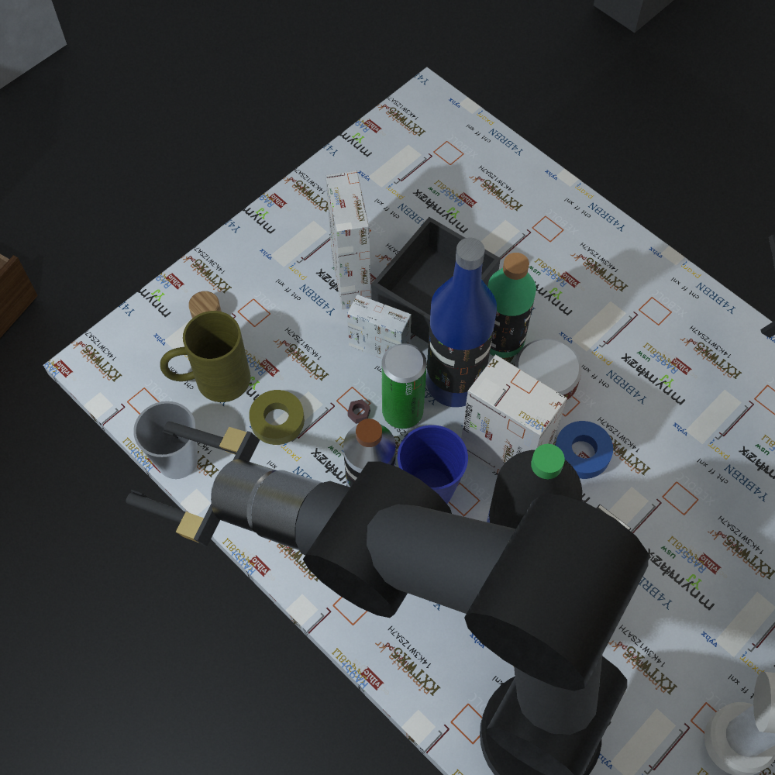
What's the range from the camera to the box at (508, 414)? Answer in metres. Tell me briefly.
Somewhere near 1.25 m.
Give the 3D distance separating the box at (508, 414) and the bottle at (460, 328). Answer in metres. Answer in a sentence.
The distance is about 0.11 m.
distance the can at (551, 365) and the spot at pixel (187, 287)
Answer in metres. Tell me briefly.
Best guess: 0.50 m.
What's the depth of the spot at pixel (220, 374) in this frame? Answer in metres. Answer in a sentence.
That's 1.37 m.
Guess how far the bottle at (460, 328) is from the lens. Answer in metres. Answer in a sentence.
I'd say 1.27 m.
